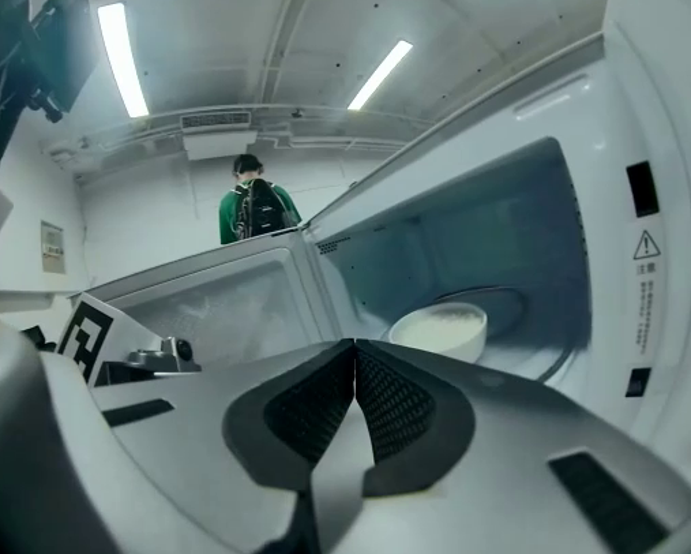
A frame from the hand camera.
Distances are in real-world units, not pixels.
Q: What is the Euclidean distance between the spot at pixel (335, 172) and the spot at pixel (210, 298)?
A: 374 centimetres
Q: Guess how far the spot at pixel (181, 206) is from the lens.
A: 227 centimetres
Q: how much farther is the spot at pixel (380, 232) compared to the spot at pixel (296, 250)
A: 8 centimetres
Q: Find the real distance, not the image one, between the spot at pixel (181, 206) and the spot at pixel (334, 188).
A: 245 centimetres
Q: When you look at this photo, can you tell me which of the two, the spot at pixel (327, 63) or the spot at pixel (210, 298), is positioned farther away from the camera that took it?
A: the spot at pixel (327, 63)
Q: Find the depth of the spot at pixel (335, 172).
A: 343 centimetres
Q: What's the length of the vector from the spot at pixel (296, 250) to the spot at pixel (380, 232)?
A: 16 centimetres
